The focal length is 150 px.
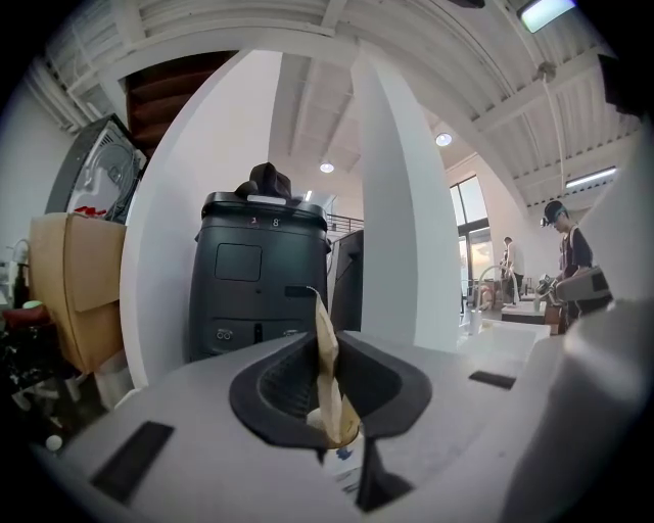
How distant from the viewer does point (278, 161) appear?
5576 millimetres

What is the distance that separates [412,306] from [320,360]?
290mm

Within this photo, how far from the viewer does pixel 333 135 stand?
184.72 inches

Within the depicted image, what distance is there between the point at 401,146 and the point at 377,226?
24.7 centimetres

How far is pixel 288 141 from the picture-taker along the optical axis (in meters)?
4.96

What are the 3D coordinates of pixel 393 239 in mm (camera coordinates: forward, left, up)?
(389, -181, 53)

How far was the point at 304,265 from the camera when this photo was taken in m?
0.57

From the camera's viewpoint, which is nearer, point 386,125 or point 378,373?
point 378,373

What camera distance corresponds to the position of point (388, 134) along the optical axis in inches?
15.70

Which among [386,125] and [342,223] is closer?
[386,125]

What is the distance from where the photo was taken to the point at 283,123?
13.950ft

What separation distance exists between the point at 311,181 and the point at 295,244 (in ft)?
21.15

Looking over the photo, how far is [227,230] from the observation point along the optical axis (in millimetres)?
482

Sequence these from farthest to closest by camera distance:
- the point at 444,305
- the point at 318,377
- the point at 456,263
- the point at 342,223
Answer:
the point at 342,223, the point at 456,263, the point at 444,305, the point at 318,377

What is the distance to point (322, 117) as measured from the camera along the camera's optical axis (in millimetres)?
4181

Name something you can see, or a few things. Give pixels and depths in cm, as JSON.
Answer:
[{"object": "black machine", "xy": [261, 275], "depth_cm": 50.0}]

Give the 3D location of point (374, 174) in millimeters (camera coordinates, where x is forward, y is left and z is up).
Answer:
(487, -170, 299)

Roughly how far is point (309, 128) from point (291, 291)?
628.2cm
